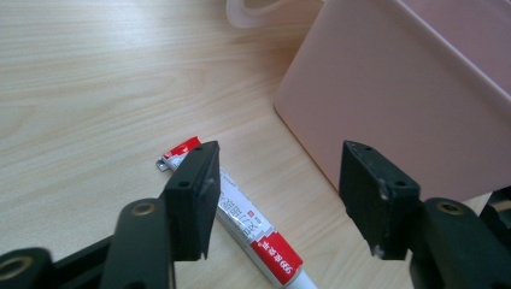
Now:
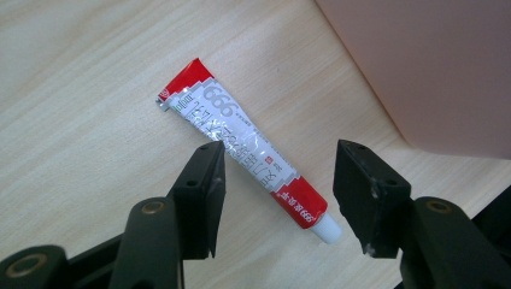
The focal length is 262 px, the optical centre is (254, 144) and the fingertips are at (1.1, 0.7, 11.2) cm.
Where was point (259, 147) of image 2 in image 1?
[242, 203]
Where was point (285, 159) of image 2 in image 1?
[264, 215]
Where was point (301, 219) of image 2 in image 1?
[281, 271]
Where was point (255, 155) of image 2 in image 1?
[239, 208]
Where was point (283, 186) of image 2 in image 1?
[264, 236]
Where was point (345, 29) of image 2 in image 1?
[301, 132]
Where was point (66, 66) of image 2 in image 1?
[88, 128]
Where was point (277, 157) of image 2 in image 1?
[258, 212]
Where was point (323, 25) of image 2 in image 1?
[286, 132]
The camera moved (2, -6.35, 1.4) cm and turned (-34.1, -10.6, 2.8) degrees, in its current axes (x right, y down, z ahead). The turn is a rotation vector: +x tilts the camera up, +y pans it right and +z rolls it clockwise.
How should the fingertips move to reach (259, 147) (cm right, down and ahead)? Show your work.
Match in image 1: (242, 203)
Lens distortion: small
With the camera's turn undone = (242, 203) rotated by (34.1, 10.6, -2.8) degrees = (292, 40)
Parallax in y = 40 − 147 = -107 px
Pixels from centre = 40 − 144 = -104 px
Depth = (focal length × move down − pixels from centre × move ahead) / parallax = (262 × (-6.35) − (-104) × 1.4) / (-107) = (-1663.7 − (-145.6)) / (-107) = -1518.1 / (-107) = 14.2 cm
Right of the camera = (x − centre x) × depth / focal length = (259 − 254) × 14.2 / 262 = 0.3 cm
Down from the camera = (y − centre y) × depth / focal length = (147 − 144) × 14.2 / 262 = 0.2 cm
From the fingertips = (right, down, depth) − fingertips = (0.3, 0.2, 14.2) − (1.1, 0.7, 11.2) = (-0.8, -0.5, 3.0) cm
Between the fingers? no
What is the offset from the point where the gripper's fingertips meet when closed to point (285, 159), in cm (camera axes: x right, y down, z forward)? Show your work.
Match in image 1: (264, 215)
Lens distortion: small
With the camera's turn undone = (264, 215) rotated by (34.1, 10.6, -2.8) degrees = (315, 52)
Parallax in y = 52 − 159 = -107 px
Pixels from centre = 52 − 144 = -92 px
Depth = (focal length × move down − pixels from centre × move ahead) / parallax = (262 × (-6.35) − (-92) × 1.4) / (-107) = (-1663.7 − (-128.8)) / (-107) = -1534.9 / (-107) = 14.3 cm
Right of the camera = (x − centre x) × depth / focal length = (285 − 254) × 14.3 / 262 = 1.7 cm
Down from the camera = (y − centre y) × depth / focal length = (159 − 144) × 14.3 / 262 = 0.8 cm
From the fingertips = (right, down, depth) − fingertips = (1.7, 0.8, 14.3) − (1.1, 0.7, 11.2) = (0.6, 0.1, 3.1) cm
Between the fingers? no
